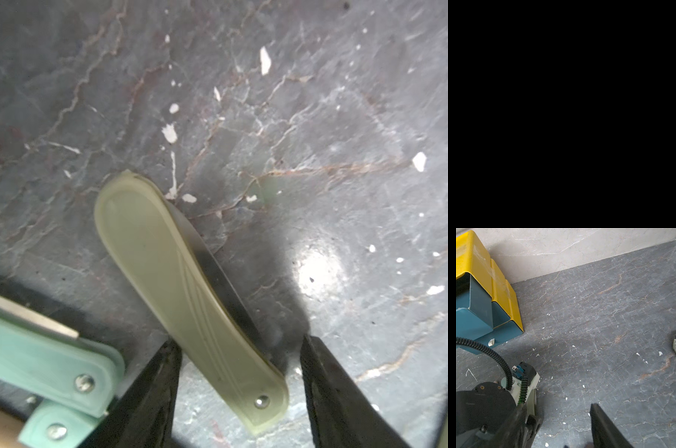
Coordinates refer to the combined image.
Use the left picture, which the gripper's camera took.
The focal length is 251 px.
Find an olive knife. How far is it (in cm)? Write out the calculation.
Position in the image: (178, 295)
Edges: (108, 182), (281, 416)
Apparent size = sqrt((281 - 108)^2 + (416 - 182)^2) = 291 px
Real size: about 9.8 cm
Distance = focal length * real size / apparent size = 251 * 9.8 / 291 = 8.5 cm
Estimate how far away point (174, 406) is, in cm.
9.3
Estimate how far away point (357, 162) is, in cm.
8.4
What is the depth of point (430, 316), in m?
0.097
